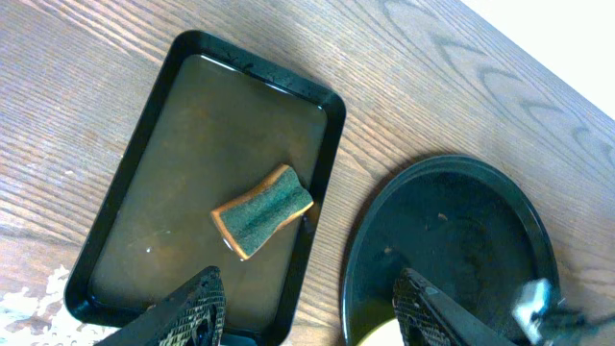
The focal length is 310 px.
**Question:** Turn this picture through a half turn: is the round tray at <452, 221> then on the right or left of it?
**Answer:** left

**Question:** Looking at this photo's reflection in a mirror, which side of the picture is the round tray at <452, 221> on, right or left?
**Answer:** left

